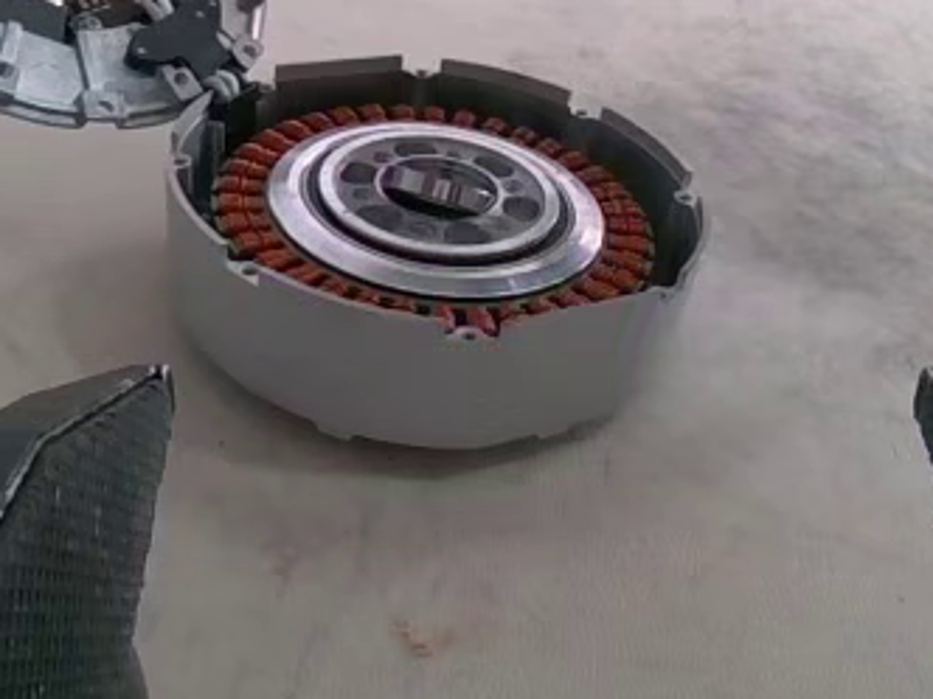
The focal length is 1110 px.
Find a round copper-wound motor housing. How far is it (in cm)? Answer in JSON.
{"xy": [442, 256], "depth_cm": 16.8}
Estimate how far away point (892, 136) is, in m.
0.300
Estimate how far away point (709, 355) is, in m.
0.206
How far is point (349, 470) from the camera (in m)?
0.168
